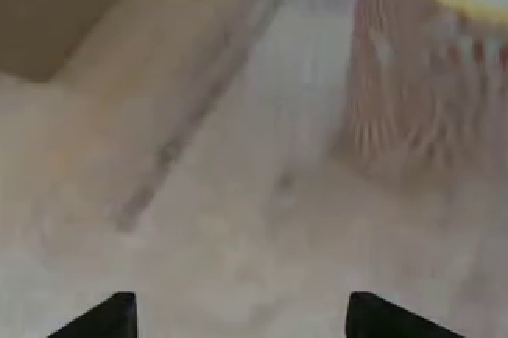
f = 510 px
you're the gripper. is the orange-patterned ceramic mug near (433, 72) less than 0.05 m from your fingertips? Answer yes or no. no
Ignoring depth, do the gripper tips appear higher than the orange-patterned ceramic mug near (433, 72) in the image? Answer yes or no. no
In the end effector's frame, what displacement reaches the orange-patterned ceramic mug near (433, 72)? 0.061 m right, 0.048 m up, 0.067 m forward
